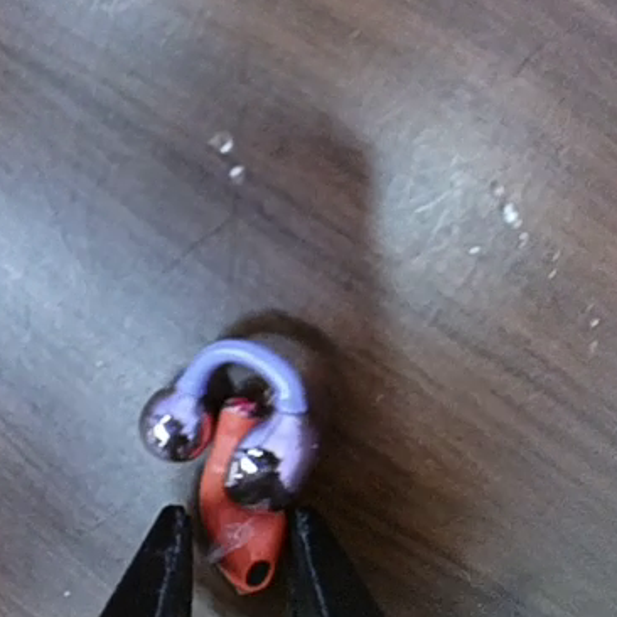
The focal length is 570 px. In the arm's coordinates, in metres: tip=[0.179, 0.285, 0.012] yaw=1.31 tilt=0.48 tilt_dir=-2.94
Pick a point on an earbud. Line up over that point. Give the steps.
Earbud: pixel (272, 464)
Going straight down, the gripper lands at: (238, 535)
Gap right in the picture: about 0.008 m
Gap up in the picture: about 0.018 m
Picture right, in the arm's axes = (cos(yaw), sin(yaw)) = (cos(1.31), sin(1.31)) = (0.258, 0.966)
Picture up, in the arm's axes = (-sin(yaw), cos(yaw)) = (-0.966, 0.258)
Move = gap right * picture right + gap up * picture up = 0.008 * (0.258, 0.966) + 0.018 * (-0.966, 0.258) = (-0.015, 0.012) m
New position = tip + move = (0.179, 0.285) + (-0.015, 0.012) = (0.164, 0.297) m
Distance to move = sqrt((-0.015)^2 + 0.012^2) = 0.019 m
Already lined up (within 0.02 m)? 0.019 < 0.02, so yes
